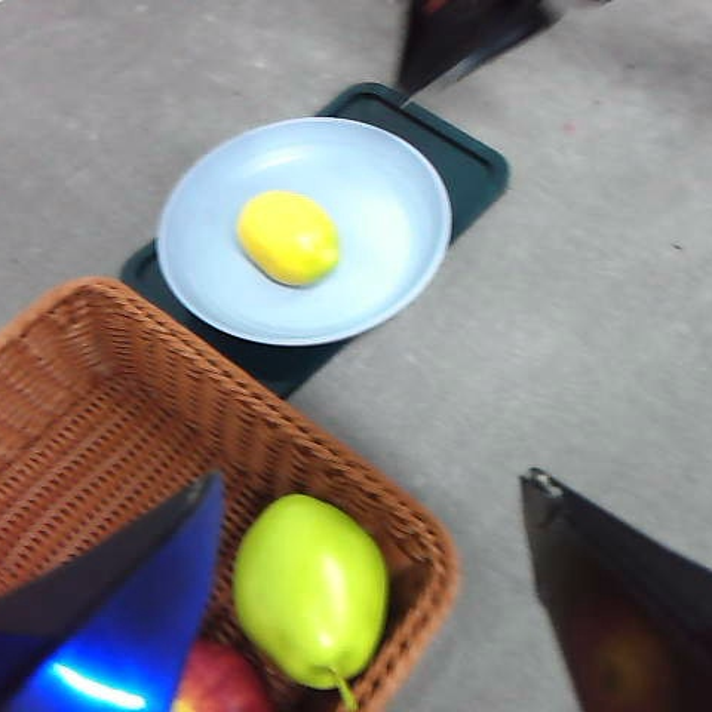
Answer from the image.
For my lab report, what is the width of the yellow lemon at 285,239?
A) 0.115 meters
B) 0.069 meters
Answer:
B)
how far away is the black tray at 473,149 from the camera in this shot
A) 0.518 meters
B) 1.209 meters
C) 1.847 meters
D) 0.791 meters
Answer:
A)
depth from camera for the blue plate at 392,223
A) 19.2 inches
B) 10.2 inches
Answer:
A)
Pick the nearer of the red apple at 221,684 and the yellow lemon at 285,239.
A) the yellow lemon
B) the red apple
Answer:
B)
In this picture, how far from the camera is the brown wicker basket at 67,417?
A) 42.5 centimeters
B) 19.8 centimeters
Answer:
A)
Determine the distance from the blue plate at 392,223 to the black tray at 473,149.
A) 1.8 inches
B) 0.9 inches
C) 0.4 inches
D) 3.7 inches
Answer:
D)
